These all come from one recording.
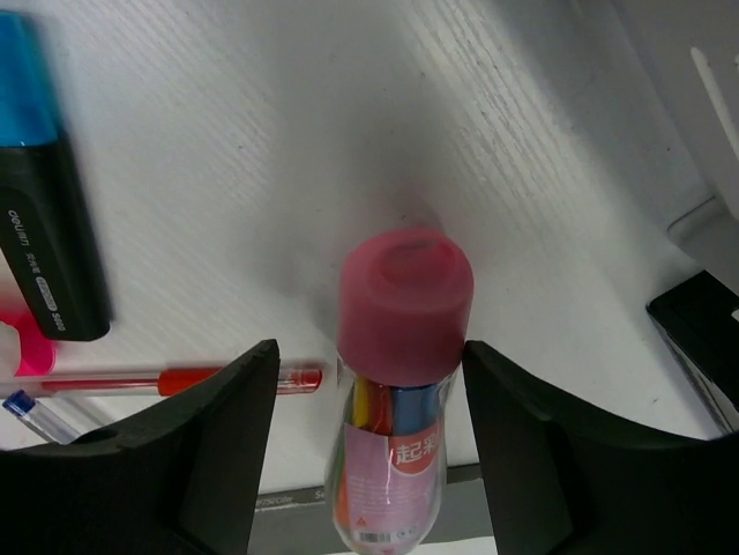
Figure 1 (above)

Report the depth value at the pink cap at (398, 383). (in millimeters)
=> 131
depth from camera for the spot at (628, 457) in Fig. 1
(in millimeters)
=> 53
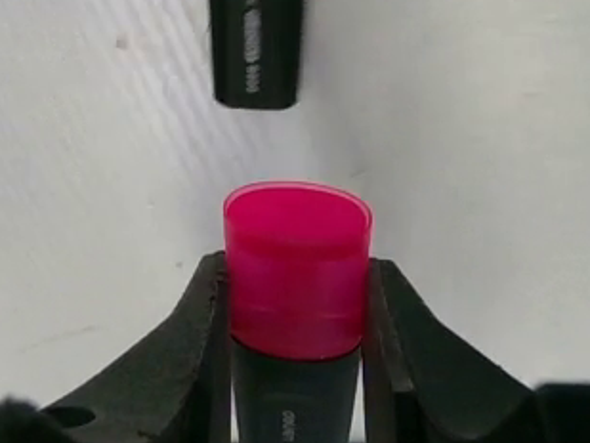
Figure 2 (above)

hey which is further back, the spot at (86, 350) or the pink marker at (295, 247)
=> spot at (86, 350)
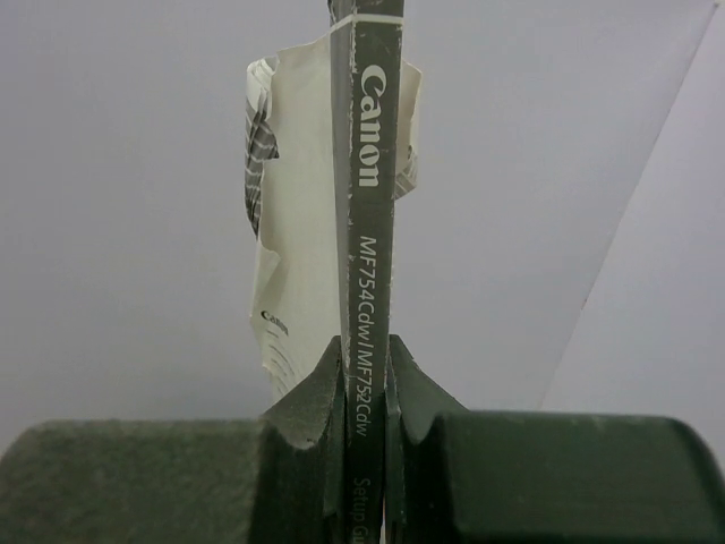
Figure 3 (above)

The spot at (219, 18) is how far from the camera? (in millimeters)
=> 414
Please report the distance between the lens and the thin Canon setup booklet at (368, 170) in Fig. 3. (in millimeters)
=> 87
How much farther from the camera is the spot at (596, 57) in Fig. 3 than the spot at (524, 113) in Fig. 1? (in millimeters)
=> 383
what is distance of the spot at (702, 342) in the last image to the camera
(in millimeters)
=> 468
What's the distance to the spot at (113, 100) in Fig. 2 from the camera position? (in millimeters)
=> 213
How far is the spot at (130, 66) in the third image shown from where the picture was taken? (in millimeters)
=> 411
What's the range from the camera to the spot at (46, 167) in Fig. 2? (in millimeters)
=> 226
